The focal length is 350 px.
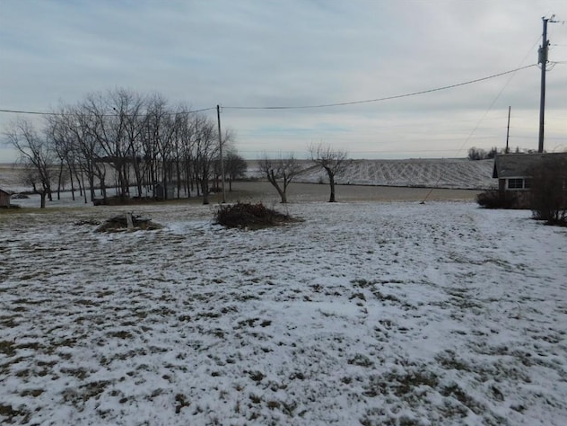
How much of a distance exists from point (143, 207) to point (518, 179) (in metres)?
35.1

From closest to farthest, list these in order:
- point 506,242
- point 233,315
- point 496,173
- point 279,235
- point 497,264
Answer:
point 233,315 < point 497,264 < point 506,242 < point 279,235 < point 496,173

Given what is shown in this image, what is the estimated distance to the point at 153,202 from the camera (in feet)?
141

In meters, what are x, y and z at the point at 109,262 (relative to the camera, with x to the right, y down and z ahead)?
(-3.87, 1.11, 7.73)

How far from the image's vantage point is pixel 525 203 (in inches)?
697

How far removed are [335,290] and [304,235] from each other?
17.2 ft

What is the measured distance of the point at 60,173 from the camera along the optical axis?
55895 mm

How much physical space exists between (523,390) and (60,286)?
264 inches

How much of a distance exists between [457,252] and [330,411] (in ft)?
21.4

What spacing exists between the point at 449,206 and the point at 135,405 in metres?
24.0

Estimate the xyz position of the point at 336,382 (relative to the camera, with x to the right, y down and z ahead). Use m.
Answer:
(0.49, 1.56, 3.23)

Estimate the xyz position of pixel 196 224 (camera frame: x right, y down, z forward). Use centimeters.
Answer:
(-341, 44, 1360)

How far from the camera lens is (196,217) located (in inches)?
661

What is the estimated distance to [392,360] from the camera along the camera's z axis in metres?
3.57

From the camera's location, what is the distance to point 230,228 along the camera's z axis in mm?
12173

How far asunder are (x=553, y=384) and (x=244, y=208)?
1071 centimetres

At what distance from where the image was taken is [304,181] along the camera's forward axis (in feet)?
247

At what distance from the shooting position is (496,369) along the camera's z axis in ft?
11.1

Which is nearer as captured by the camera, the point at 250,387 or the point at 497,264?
the point at 250,387

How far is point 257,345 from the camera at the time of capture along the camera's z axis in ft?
12.8

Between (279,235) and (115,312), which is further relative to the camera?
(279,235)

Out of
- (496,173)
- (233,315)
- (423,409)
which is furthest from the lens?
(496,173)
